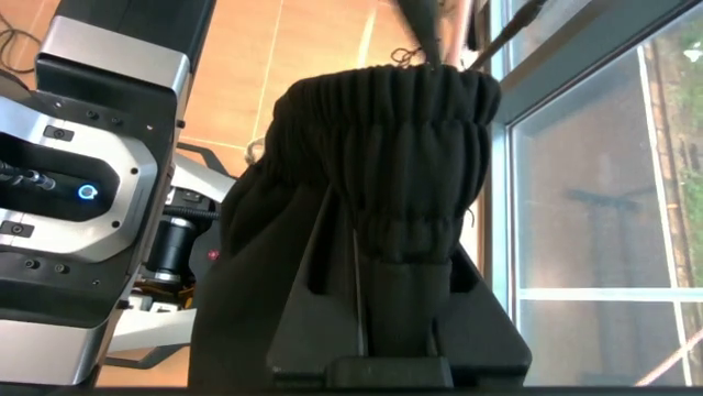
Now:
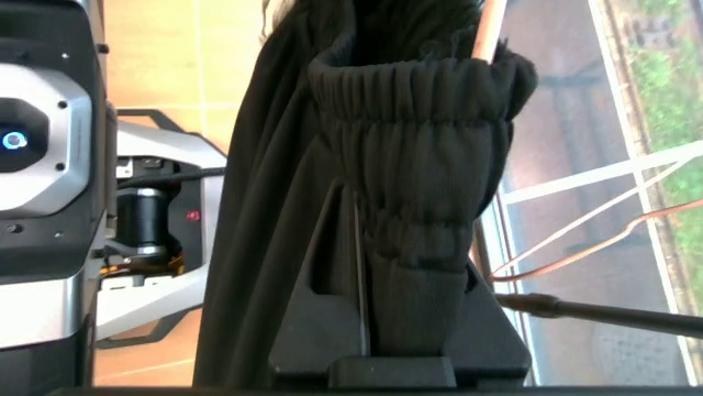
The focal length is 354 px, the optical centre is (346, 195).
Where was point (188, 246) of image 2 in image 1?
[200, 282]
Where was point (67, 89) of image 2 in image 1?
[142, 158]
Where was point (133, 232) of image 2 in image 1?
[157, 257]
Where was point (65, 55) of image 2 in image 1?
[149, 127]
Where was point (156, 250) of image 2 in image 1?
[171, 278]
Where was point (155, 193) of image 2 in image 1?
[186, 224]
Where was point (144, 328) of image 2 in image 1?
[140, 352]
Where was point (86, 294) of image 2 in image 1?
[102, 344]
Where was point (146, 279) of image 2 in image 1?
[154, 303]
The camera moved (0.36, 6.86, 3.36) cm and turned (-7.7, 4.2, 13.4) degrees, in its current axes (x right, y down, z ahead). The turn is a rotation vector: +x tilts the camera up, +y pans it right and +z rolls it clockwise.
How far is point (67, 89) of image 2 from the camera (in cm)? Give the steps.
In image 1: (142, 158)
Lens distortion: small
With the camera's turn undone = (142, 158) rotated by (7.7, -4.2, -13.4) degrees = (94, 162)
Parallax in y = 162 − 89 = 73 px
Pixels from centre = 162 − 195 = -33 px
Depth = (focal length × move down − pixels from centre × move ahead) / parallax = (354 × 6.86 − (-33) × 3.36) / 73 = (2428.44 − (-110.88)) / 73 = 2539.32 / 73 = 34.8 cm
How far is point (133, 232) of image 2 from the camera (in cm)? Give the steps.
In image 1: (157, 257)
Lens distortion: small
With the camera's turn undone = (157, 257) rotated by (7.7, -4.2, -13.4) degrees = (142, 256)
Parallax in y = 256 − 232 = 24 px
Pixels from centre = 256 − 195 = 61 px
Depth = (focal length × move down − pixels from centre × move ahead) / parallax = (354 × 6.86 − 61 × 3.36) / 24 = (2428.44 − 204.96) / 24 = 2223.48 / 24 = 92.6 cm
